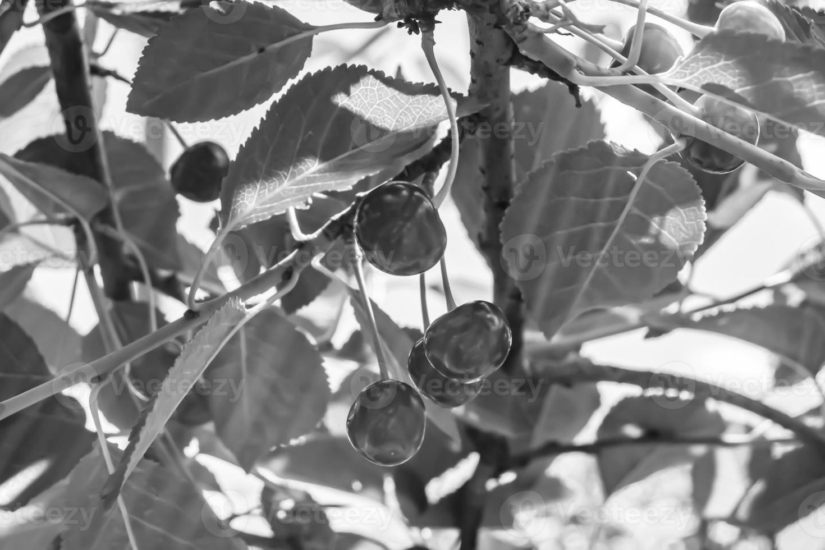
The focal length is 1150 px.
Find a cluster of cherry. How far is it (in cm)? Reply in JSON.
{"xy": [443, 342], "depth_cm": 22.6}
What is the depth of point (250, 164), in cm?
23.2
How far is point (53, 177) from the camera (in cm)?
28.2
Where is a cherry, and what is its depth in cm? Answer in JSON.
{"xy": [399, 229], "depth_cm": 20.8}
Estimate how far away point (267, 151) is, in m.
0.231
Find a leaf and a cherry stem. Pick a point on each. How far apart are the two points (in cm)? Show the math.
Leaf: pixel (329, 140), depth ≈ 23.0 cm
Cherry stem: pixel (450, 113), depth ≈ 21.0 cm
Gap across the image ≈ 2.4 cm
Depth gap = 23.0 − 21.0 = 2.0 cm
Distance = √(gap across the image² + depth gap²) = √(2.4² + 2.0²) = 3.1 cm
